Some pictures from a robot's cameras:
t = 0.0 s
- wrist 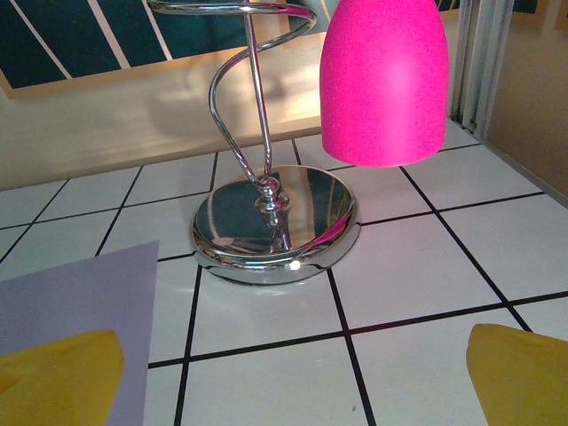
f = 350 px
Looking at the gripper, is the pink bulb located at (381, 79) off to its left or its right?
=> Right
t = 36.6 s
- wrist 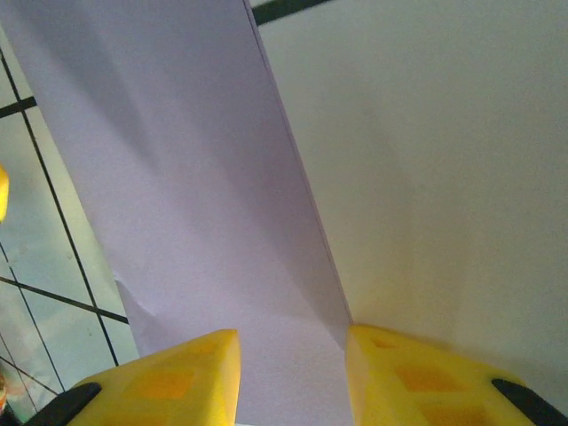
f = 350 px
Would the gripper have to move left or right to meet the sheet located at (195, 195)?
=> Left
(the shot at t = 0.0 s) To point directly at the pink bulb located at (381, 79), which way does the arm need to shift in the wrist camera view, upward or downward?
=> Up
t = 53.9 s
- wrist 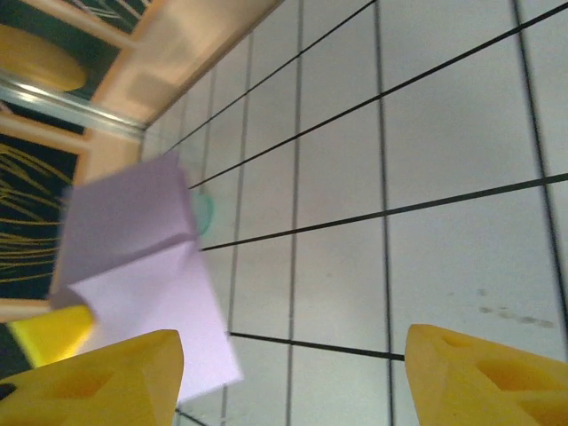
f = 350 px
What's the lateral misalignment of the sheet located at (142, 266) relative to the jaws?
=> Left 9.2cm
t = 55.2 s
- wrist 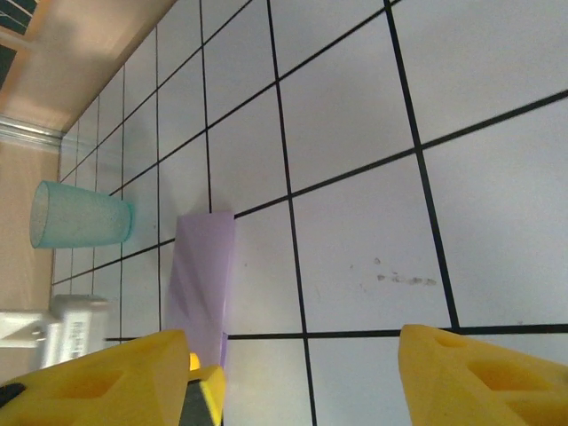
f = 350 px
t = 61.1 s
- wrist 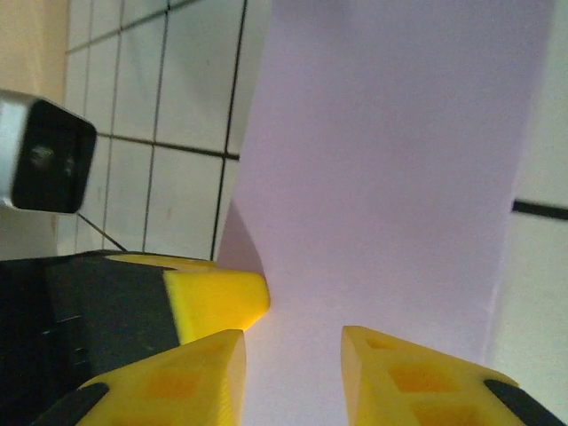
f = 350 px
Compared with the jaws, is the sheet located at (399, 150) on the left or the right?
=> Right
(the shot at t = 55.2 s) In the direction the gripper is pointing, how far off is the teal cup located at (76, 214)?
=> 27.5cm
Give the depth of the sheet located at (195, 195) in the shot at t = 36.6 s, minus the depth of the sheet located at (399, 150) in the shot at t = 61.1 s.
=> -2.3cm
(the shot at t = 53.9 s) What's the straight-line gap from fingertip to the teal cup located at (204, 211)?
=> 37.7cm
